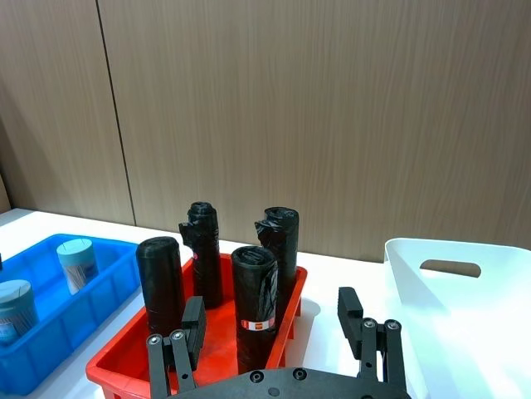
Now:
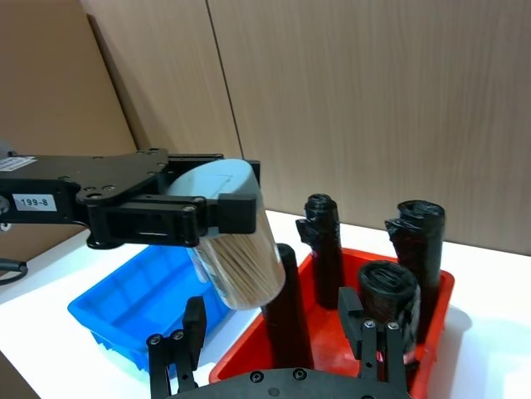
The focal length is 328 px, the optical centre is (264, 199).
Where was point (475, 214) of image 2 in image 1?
[325, 228]
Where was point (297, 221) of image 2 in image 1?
[180, 225]
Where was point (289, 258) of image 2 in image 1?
[172, 248]
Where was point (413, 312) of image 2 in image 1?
[272, 280]
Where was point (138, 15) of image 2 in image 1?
[18, 18]
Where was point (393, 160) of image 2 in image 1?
[265, 182]
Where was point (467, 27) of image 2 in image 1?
[316, 85]
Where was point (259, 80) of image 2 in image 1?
[149, 102]
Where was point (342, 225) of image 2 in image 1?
[221, 238]
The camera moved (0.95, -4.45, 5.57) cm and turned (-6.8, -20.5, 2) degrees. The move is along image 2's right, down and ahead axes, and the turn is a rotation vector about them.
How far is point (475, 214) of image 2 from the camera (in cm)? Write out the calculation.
Same point in image 1: (325, 228)
Lens distortion: small
With the camera's turn undone = (325, 228) rotated by (6.8, 20.5, -2) degrees = (461, 185)
Disparity in y = 185 − 214 = -29 px
Pixels from centre = 185 − 199 = -14 px
Depth = (focal length × move down − pixels from centre × move ahead) ÷ disparity = (328 × (-4.45) − (-14) × 5.57) ÷ (-29) = (-1459.6 − (-77.98)) ÷ (-29) = -1381.62 ÷ (-29) = 47.6 cm
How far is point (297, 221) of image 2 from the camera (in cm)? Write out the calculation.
Same point in image 1: (180, 225)
Lens distortion: small
With the camera's turn undone = (180, 225) rotated by (6.8, 20.5, -2) degrees = (300, 186)
Disparity in y = 186 − 221 = -35 px
Pixels from centre = 186 − 199 = -13 px
Depth = (focal length × move down − pixels from centre × move ahead) ÷ disparity = (328 × (-4.45) − (-13) × 5.57) ÷ (-35) = (-1459.6 − (-72.41)) ÷ (-35) = -1387.19 ÷ (-35) = 39.6 cm
